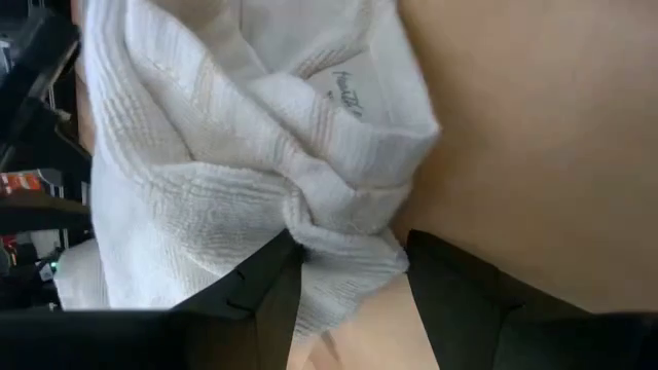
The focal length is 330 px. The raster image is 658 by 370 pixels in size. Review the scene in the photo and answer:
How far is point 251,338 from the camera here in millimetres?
53

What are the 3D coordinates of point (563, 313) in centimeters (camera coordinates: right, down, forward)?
(4.0, 2.1, 5.5)

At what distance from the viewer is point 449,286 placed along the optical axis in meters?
0.078

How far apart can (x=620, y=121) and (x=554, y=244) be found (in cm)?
2.8

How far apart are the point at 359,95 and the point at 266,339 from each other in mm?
60

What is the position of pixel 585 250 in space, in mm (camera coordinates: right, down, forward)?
(55, 14, 69)

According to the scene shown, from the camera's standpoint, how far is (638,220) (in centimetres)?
6.3

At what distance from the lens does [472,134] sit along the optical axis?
0.079 m

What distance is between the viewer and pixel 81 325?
3.3cm

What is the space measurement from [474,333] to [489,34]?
6.5cm

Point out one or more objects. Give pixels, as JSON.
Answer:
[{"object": "towel", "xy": [258, 154]}]

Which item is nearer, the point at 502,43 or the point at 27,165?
the point at 502,43

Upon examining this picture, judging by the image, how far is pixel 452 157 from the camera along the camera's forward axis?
84 mm

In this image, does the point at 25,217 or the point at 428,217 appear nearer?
the point at 428,217

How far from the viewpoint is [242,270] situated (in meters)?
0.071

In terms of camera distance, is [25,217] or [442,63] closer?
[442,63]

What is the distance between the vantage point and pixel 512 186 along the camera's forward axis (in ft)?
0.249
